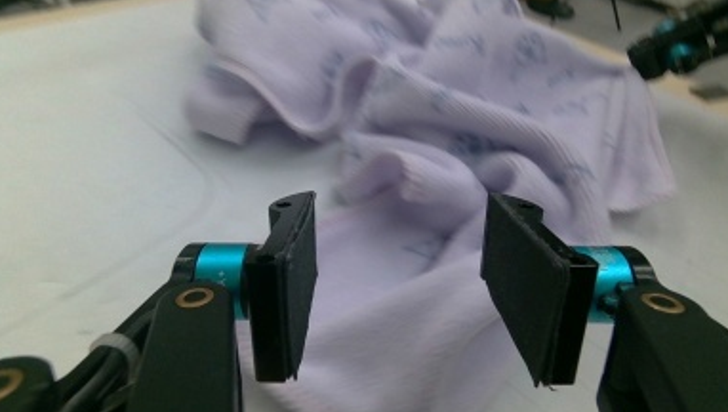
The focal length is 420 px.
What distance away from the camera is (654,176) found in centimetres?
22.4

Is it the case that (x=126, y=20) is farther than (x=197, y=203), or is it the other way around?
(x=126, y=20)

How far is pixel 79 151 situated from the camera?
203 millimetres

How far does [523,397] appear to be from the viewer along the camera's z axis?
14.5 centimetres

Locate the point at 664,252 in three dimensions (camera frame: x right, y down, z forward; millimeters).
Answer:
(149, 23, 205)

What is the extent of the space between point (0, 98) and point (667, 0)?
3.47 metres

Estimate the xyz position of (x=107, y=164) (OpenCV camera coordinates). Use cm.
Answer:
(-12.5, -2.0, 19.9)

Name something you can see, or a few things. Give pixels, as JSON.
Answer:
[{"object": "cloth", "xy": [404, 292]}]

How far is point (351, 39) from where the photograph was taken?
0.23 metres

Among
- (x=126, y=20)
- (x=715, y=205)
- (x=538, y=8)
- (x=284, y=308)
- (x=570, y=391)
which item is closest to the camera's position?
(x=284, y=308)

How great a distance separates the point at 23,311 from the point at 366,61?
0.592ft

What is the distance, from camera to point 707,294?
18.9 centimetres

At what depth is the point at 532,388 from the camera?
148 millimetres

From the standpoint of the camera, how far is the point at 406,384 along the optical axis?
129mm

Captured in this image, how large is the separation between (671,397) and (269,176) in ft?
0.60

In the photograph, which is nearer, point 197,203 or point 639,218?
point 197,203

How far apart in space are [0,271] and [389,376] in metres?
0.15

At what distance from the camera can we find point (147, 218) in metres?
0.18
